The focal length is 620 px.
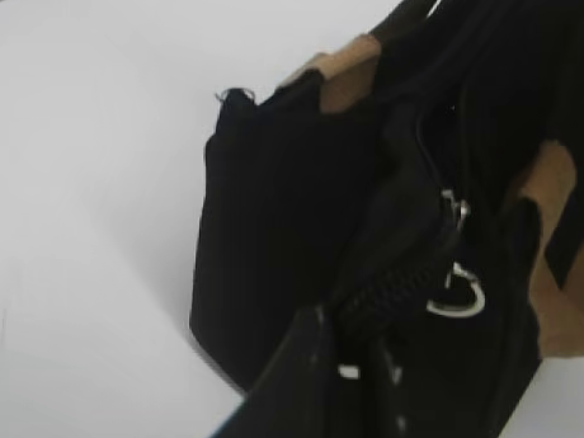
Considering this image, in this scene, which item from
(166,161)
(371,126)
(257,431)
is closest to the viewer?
(257,431)

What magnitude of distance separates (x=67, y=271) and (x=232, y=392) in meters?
0.125

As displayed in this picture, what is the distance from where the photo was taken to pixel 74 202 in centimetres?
40.8

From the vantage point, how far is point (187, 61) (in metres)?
0.482

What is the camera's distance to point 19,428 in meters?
0.331

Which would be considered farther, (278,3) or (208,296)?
(278,3)

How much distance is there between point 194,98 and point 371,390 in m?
0.395

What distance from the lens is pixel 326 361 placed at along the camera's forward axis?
0.317 feet

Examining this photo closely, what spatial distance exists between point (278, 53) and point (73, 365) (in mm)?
271

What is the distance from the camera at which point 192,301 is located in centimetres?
34.0

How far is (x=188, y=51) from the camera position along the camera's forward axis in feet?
1.601

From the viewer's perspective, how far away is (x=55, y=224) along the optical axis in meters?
0.399

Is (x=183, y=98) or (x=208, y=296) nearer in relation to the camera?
(x=208, y=296)

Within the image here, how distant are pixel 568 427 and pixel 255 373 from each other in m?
0.166

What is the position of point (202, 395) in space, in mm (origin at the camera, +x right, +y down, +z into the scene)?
(-46, 92, 339)

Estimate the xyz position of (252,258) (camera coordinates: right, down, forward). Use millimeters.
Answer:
(-16, 16, 255)

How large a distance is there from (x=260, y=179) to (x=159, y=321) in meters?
0.171

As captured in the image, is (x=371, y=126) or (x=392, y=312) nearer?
(x=392, y=312)

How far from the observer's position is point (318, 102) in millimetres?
214

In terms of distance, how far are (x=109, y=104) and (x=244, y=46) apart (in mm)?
113

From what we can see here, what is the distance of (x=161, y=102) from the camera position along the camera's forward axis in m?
0.458

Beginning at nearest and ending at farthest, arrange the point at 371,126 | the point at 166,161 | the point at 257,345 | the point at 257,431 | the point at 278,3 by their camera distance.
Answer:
the point at 257,431, the point at 371,126, the point at 257,345, the point at 166,161, the point at 278,3

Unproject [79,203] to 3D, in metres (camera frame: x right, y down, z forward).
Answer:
(-0.134, -0.010, 0.407)
